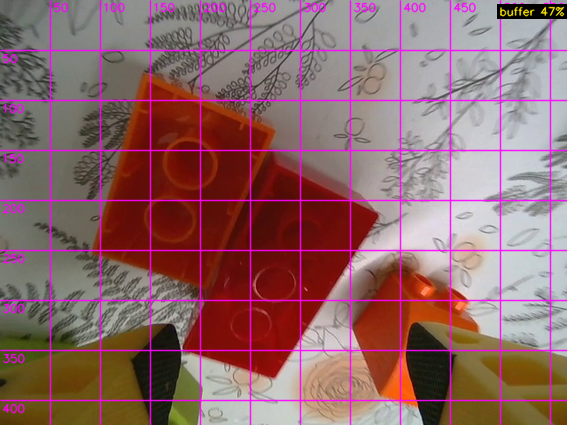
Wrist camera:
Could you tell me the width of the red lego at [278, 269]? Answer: I'd estimate 33 millimetres.
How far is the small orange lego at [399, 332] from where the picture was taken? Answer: Around 109 millimetres.
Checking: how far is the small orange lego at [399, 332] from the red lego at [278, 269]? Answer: About 45 millimetres, straight-line.
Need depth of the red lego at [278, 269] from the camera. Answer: Around 98 millimetres.
